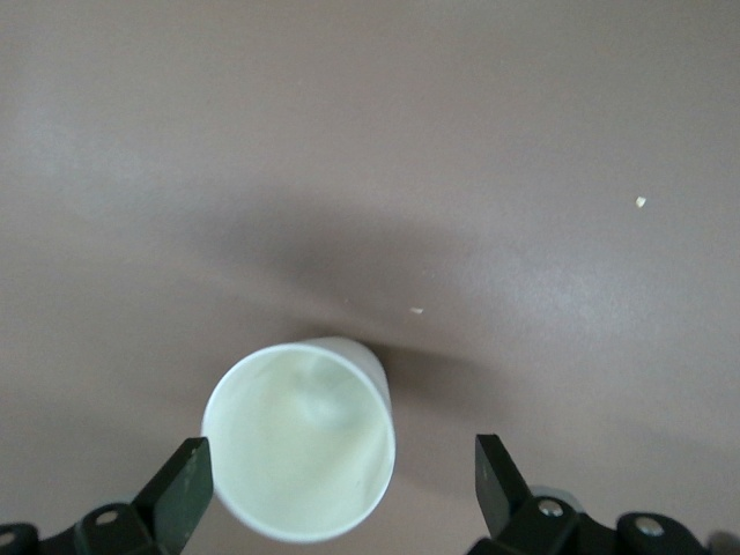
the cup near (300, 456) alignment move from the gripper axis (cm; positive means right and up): (-2.4, -3.3)
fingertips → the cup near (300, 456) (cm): 6.6
